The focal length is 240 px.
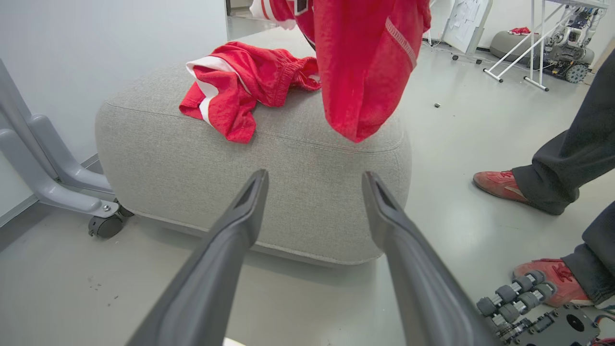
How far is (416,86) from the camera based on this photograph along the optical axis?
66.25 inches

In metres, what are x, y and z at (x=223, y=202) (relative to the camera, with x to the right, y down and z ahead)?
(-0.134, 0.058, 0.376)

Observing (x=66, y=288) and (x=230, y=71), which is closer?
(x=230, y=71)

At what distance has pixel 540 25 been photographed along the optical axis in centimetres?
233.3

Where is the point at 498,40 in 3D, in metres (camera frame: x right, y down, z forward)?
(2.497, -1.650, 2.957)

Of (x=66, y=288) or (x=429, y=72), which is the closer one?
(x=66, y=288)

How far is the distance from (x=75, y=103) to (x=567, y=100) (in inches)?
124.50

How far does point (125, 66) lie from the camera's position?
68.2 centimetres

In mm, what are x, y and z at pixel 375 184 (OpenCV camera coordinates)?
(28, 7, 97)

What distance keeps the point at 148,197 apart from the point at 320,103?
0.341 meters

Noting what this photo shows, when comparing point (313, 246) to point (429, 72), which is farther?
point (429, 72)

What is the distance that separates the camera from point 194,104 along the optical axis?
347mm

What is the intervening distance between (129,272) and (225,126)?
409mm

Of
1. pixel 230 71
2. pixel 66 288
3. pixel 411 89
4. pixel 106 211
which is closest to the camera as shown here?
pixel 230 71

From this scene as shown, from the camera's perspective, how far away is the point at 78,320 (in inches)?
15.30

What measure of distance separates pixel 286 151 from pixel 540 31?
3693mm

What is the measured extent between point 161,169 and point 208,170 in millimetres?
86

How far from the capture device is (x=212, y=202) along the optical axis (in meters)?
0.381

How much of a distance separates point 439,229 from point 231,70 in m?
0.646

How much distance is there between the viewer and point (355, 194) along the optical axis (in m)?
0.333

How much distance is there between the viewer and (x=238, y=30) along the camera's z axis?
3.140 metres

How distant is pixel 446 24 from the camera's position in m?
3.150

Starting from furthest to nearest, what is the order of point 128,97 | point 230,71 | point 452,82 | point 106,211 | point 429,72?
point 429,72 > point 452,82 > point 106,211 > point 128,97 > point 230,71
